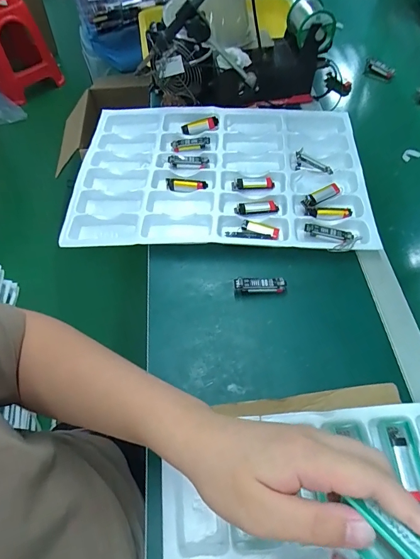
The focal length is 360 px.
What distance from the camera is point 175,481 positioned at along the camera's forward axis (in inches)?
13.85

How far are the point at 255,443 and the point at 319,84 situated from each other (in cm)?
72.4

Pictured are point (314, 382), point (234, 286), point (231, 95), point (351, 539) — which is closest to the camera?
point (351, 539)

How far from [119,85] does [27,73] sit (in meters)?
1.287

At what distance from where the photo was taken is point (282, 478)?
0.215m

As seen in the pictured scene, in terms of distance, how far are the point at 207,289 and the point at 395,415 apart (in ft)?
0.859

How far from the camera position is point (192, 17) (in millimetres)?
561

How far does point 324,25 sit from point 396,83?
1.886 feet

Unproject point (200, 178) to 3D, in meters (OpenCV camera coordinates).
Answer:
(-0.017, -0.172, 0.607)

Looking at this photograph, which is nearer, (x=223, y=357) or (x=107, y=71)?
(x=223, y=357)

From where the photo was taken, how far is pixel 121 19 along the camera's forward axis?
0.999 m

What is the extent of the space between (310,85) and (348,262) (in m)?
0.432

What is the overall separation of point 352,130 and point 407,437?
52.7 centimetres

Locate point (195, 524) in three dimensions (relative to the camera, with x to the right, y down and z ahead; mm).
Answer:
(-13, 234, 340)

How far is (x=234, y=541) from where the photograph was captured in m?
0.325

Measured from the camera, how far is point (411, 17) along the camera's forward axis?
1.046 m

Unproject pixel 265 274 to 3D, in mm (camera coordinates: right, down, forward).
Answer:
(79, -8, 504)

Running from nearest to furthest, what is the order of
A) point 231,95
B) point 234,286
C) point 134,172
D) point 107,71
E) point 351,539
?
point 351,539 < point 234,286 < point 134,172 < point 231,95 < point 107,71

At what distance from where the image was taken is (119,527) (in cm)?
35.0

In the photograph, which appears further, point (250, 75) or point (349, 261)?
point (250, 75)

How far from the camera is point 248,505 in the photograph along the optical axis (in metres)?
0.216

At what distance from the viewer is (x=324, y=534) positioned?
20.0 centimetres
